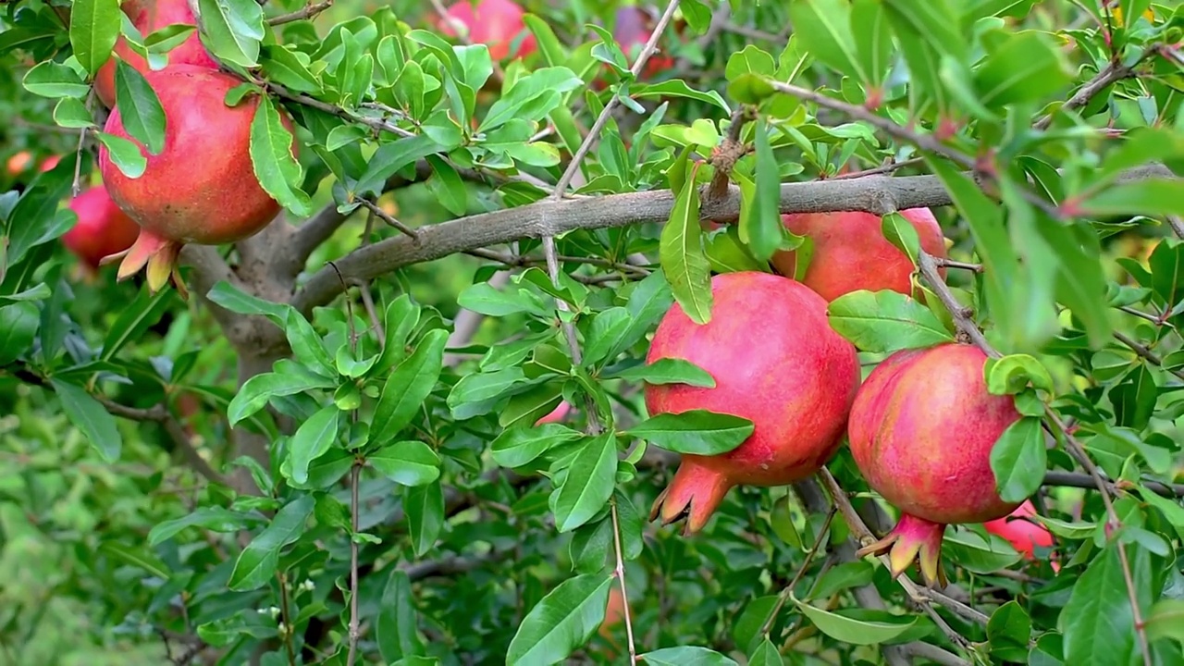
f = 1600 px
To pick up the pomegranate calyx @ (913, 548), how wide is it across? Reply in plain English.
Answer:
roughly 3.1 cm
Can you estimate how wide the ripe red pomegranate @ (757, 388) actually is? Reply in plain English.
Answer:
About 8.8 cm.
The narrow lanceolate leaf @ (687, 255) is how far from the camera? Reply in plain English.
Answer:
Roughly 67.9 cm.
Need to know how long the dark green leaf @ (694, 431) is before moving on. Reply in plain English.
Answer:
Estimated 5.2 cm.
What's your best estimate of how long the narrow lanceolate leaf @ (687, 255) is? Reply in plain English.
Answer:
About 6.6 cm, I think.
